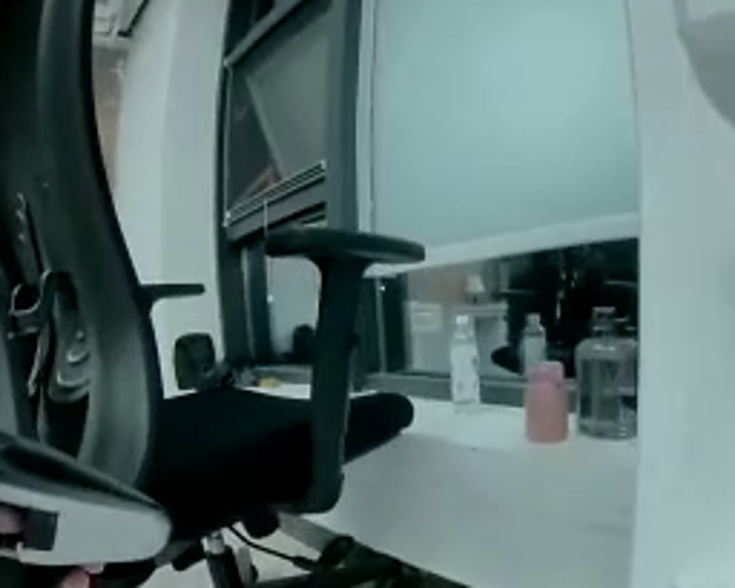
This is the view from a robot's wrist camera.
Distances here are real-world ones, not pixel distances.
**Question:** Let me check the distance from the spot at pixel (x=719, y=380) to the spot at pixel (x=176, y=93).
**Answer:** about 226.8cm

**Question:** distance camera the spot at pixel (x=409, y=173)
**Answer:** about 124.9cm

**Question:** From where the camera is, is the spot at pixel (x=159, y=391) the more distant one compared to the spot at pixel (x=409, y=549)? Yes or no?
**Answer:** no

**Question:** Compute the depth of the spot at pixel (x=719, y=380) in camera coordinates.
**Answer:** about 15.8cm

**Question:** which one is more distant the spot at pixel (x=696, y=50) or the spot at pixel (x=176, y=93)
**Answer:** the spot at pixel (x=176, y=93)

**Question:** From where this photo was taken, how far away is the spot at pixel (x=452, y=282)?
**Answer:** about 115.5cm

